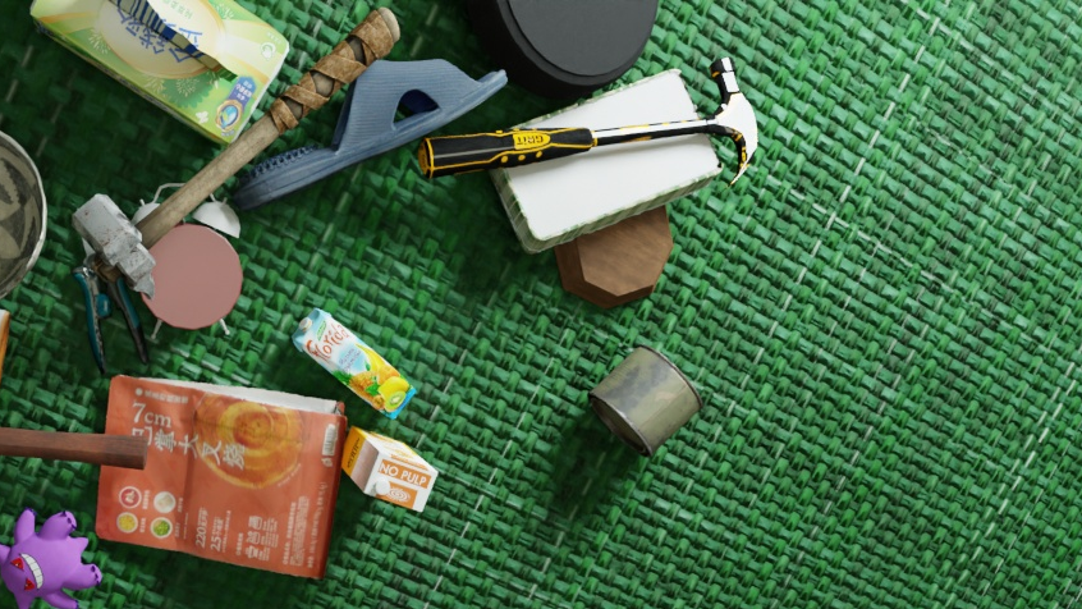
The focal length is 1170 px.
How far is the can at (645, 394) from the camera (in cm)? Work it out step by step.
Edge pixels: (611, 432), (678, 368)
Actual size across the line of sight ≈ 9.3 cm
Apparent size = sqrt((678 - 611)^2 + (432 - 368)^2) = 93 px
Distance = focal length * actual size / apparent size = 1170 * 9.3 / 93 = 117.0 cm
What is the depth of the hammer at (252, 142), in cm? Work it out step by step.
Edge pixels: (147, 245), (396, 18)
Actual size across the line of sight ≈ 27.5 cm
Apparent size = sqrt((396 - 147)^2 + (245 - 18)^2) = 337 px
Distance = focal length * actual size / apparent size = 1170 * 27.5 / 337 = 95.5 cm
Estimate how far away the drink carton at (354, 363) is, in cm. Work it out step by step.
Edge pixels: (300, 321), (405, 405)
Actual size across the line of sight ≈ 12.8 cm
Apparent size = sqrt((405 - 300)^2 + (405 - 321)^2) = 134 px
Distance = focal length * actual size / apparent size = 1170 * 12.8 / 134 = 111.8 cm
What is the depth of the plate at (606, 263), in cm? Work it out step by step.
Edge pixels: (561, 283), (672, 244)
Actual size across the line of sight ≈ 11.7 cm
Apparent size = sqrt((672 - 561)^2 + (283 - 244)^2) = 118 px
Distance = focal length * actual size / apparent size = 1170 * 11.7 / 118 = 116.0 cm
